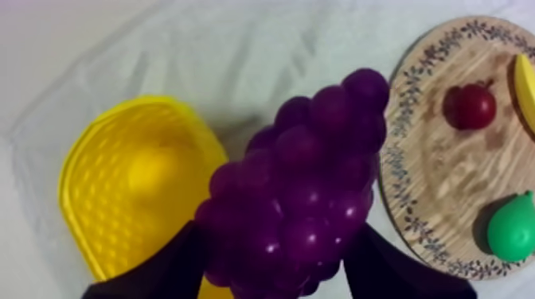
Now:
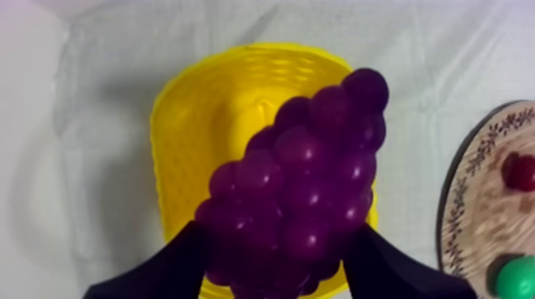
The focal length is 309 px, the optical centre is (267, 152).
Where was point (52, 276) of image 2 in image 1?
out of view
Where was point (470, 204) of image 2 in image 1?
[415, 168]
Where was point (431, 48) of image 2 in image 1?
[305, 21]
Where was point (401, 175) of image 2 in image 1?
hidden
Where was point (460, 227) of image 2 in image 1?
[413, 198]
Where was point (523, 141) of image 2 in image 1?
[459, 71]
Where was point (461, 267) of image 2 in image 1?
[435, 238]
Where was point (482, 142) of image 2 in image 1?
[402, 95]
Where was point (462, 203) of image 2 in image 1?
[404, 172]
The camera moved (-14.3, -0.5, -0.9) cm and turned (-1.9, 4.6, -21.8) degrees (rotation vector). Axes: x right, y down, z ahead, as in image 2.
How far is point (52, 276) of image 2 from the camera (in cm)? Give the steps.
Same point in image 1: out of view, so can't triangulate
Depth by eye: about 35.9 cm
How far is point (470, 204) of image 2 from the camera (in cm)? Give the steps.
Same point in image 1: (415, 168)
Lens distortion: too large to triangulate
Depth by eye: about 33.6 cm
